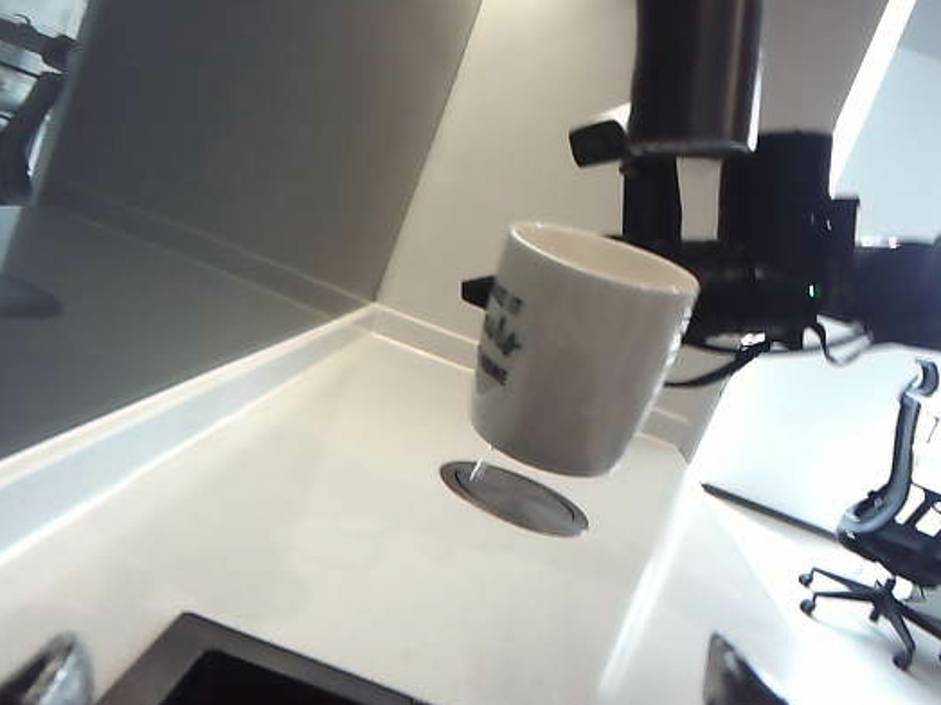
**Does the mug at x=587, y=312 sit on the left-hand side of the gripper in this picture?
[1] No
[2] Yes**
1

**How far past the fingertips, in the pointing direction, is the mug at x=587, y=312?
[1] 79.5 cm
[2] 43.1 cm
[3] 23.4 cm
[4] 12.7 cm**
3

